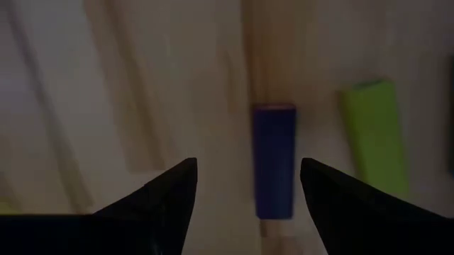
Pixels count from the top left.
Compute the distance along the gripper's forward axis from the finger tips to the dark purple block at x=273, y=159. In meters, please. No need to be exact. Leave out the unit. 0.03
hmm, the dark purple block at x=273, y=159... left of my hand or right? right
Is the yellow-green block at x=374, y=138 to the gripper's left or to its right? right
What forward distance along the gripper's axis separates the fingertips from the yellow-green block at x=374, y=138 (meters)? No need to be exact. Leave out the unit. 0.02
